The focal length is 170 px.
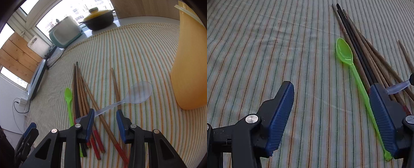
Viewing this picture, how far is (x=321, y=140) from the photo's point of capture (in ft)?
0.561

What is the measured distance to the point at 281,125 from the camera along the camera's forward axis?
0.317ft

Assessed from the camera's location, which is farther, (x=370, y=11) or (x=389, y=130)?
(x=370, y=11)

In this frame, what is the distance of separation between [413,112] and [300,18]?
217 millimetres

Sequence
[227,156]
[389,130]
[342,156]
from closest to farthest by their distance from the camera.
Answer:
[389,130] → [227,156] → [342,156]

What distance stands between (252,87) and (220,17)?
122mm

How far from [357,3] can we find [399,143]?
1.024 feet

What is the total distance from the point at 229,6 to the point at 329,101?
0.669ft

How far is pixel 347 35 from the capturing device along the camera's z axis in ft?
0.815

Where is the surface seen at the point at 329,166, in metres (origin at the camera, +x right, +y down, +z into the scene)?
(0.016, 0.084, 0.158)

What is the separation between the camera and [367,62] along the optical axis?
0.230 metres

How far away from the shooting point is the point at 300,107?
7.23 inches

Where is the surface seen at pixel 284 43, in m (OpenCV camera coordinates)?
(-0.034, -0.052, 0.219)

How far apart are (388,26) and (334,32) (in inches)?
4.92

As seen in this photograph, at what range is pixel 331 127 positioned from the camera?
0.180 metres

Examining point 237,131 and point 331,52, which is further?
point 331,52

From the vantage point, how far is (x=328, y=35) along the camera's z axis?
24.5cm

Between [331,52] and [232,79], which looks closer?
[232,79]

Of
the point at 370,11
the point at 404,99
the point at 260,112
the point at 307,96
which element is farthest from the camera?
the point at 370,11

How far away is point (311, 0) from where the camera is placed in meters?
0.277

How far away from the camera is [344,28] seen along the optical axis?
25.5cm

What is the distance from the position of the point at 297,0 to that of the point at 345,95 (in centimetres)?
18.3

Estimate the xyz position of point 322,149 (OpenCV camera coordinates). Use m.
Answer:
(0.010, 0.067, 0.166)
